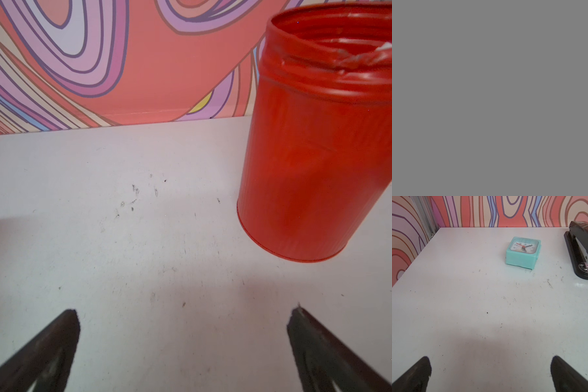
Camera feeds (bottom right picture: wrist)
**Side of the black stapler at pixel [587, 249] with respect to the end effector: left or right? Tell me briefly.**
Right, I think.

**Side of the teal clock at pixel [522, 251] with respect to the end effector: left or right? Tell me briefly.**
Right, I think.

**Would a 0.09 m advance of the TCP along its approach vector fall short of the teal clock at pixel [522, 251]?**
Yes.

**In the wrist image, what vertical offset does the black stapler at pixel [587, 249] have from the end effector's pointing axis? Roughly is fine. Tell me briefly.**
You need 0.06 m up.

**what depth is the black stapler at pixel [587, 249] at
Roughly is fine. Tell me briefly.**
It's 0.21 m away.

